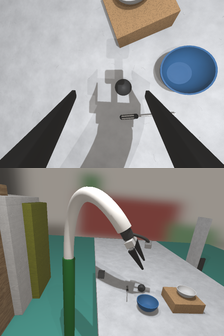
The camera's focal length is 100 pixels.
- spatial distance the screwdriver at 134,116 to the ball at 123,87: 3.0in.
- est. distance the box at 140,18 to the bowl at 189,70: 6.0in.
- distance the spot at 97,145 to the spot at 9,63: 16.2in.
- camera-to-box at 140,18 distance: 8.0in.
- the spot at 85,57 → the spot at 116,167 length: 11.8in.
- the bowl at 189,70 depth: 8.6in.
- the screwdriver at 134,116 depth: 9.1in.
- the ball at 123,87 depth estimate: 8.4in.
